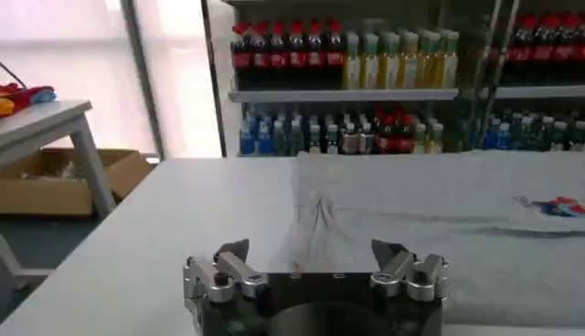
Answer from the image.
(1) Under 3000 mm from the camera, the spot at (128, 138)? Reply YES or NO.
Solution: YES
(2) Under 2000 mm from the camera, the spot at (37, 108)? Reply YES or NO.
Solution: YES
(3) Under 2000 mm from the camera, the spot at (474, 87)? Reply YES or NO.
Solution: YES
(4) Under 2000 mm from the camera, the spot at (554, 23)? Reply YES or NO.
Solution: YES
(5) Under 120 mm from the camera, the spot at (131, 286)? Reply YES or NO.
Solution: NO
